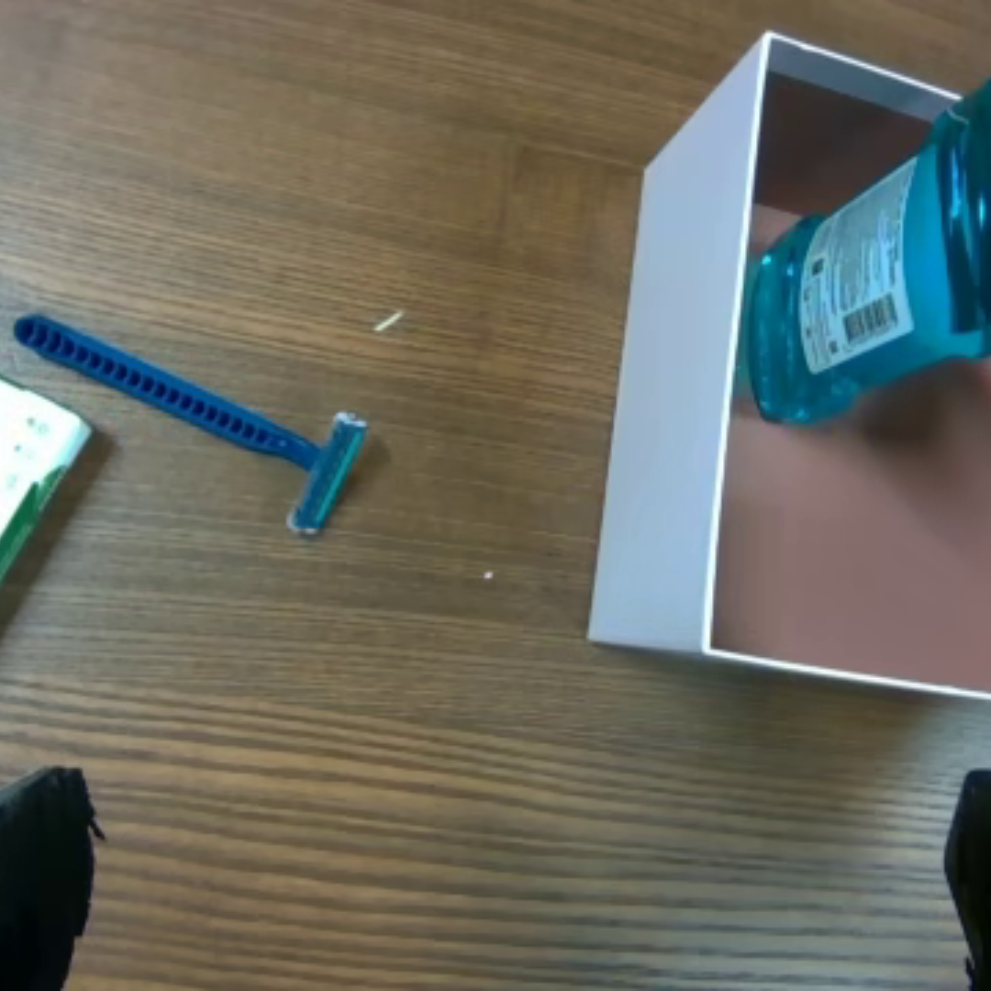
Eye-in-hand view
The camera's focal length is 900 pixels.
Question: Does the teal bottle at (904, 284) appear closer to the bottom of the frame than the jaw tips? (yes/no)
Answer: no

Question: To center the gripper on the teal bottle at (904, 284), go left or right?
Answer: right

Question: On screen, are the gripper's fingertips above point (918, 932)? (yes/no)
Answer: yes

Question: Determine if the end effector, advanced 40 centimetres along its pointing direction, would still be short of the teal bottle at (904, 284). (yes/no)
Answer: no

